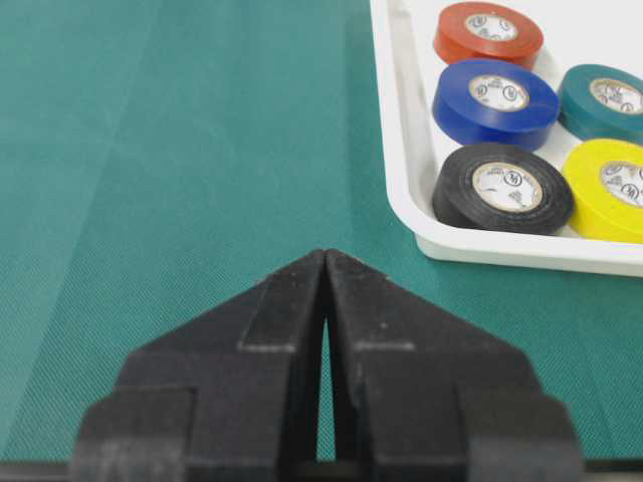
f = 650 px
**Depth of the point at 75,86 from the viewer in cm?**
approximately 40.2 cm

**Looking at this photo, what's the depth of the point at 410,209 in cm?**
approximately 29.1 cm

**How far are the point at 632,129 and the point at 227,177 from each other in cm?**
approximately 22.3 cm

**The point at 410,209 to the point at 201,117, how far in cm?**
approximately 15.3 cm

